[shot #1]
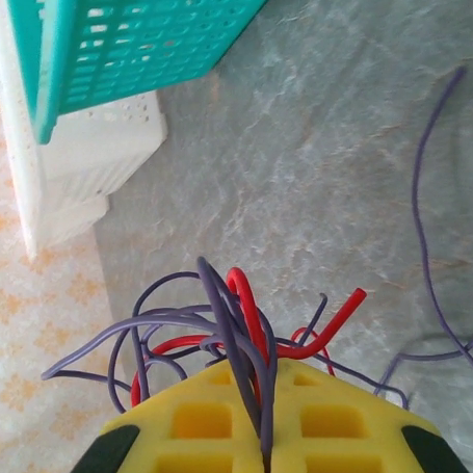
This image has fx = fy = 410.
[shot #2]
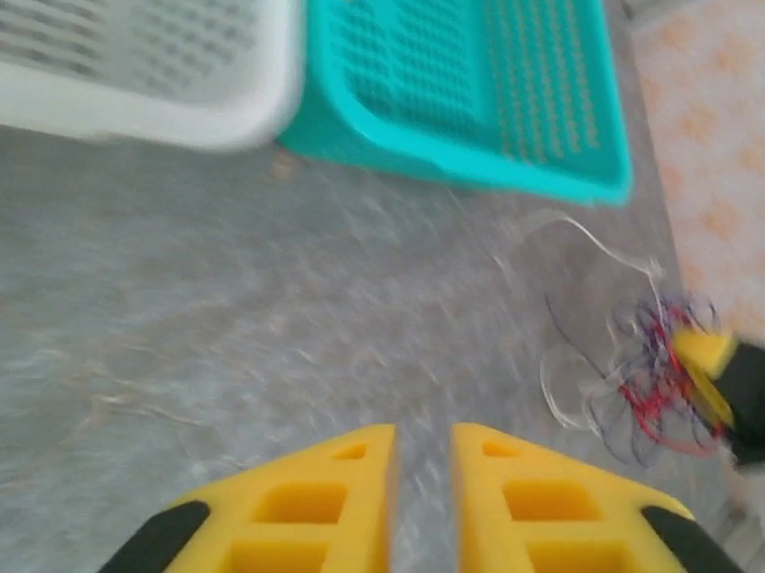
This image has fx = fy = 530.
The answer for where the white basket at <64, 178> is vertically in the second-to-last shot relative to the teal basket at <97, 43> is down.
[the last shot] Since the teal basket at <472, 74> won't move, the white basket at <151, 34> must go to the right in the image to meet it.
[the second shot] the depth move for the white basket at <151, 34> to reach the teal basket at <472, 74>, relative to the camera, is farther
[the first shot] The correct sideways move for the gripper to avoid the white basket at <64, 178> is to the right.
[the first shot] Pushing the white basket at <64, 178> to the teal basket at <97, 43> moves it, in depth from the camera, closer
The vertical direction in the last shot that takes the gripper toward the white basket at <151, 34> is up.
